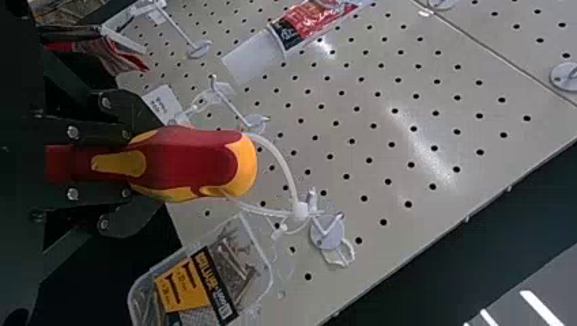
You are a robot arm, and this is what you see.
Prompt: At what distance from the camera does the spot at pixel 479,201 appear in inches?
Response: 10.5

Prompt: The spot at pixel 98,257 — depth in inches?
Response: 14.1

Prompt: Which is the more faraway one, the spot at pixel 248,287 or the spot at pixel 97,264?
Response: spot at pixel 97,264

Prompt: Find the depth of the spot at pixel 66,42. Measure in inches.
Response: 13.2

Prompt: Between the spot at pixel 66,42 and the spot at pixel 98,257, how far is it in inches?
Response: 10.0

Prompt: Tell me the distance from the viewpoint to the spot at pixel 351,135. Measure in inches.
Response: 12.6

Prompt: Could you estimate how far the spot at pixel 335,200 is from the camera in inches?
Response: 11.7

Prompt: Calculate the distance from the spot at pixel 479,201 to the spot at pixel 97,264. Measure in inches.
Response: 16.7

